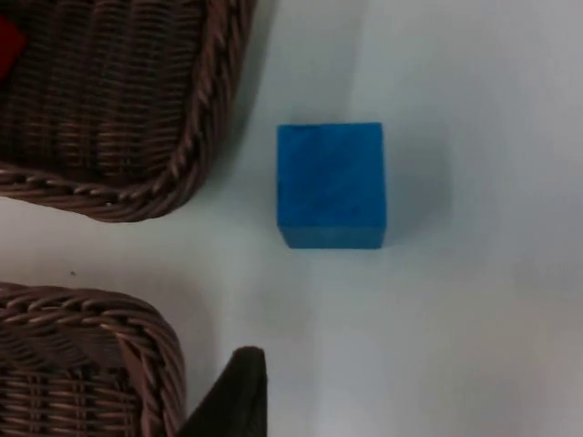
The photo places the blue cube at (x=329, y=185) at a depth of 25.0 cm.
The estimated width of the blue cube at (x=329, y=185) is 4.9 cm.
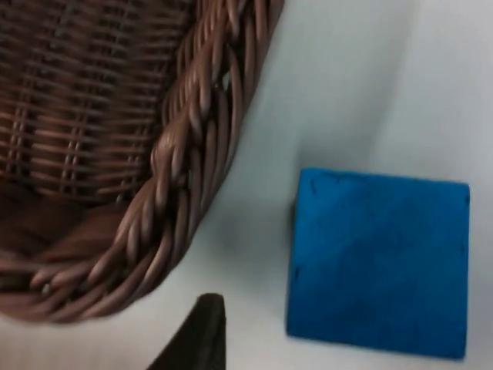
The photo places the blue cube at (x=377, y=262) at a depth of 13.3 cm.
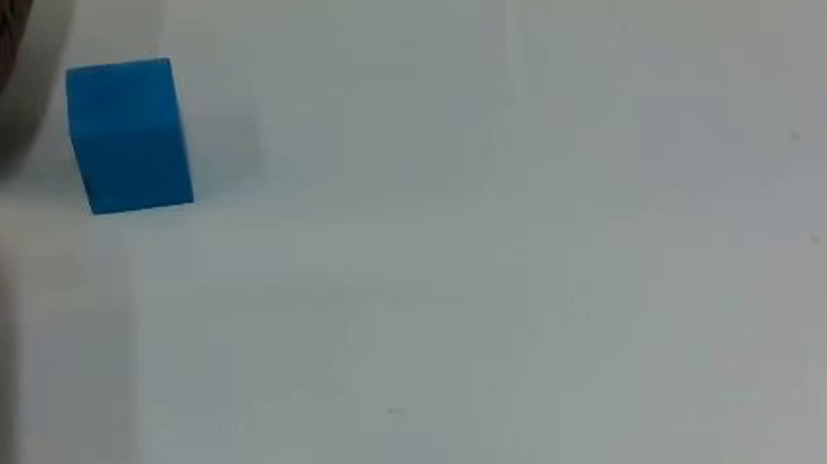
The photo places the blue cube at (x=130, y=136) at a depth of 53.0 cm.
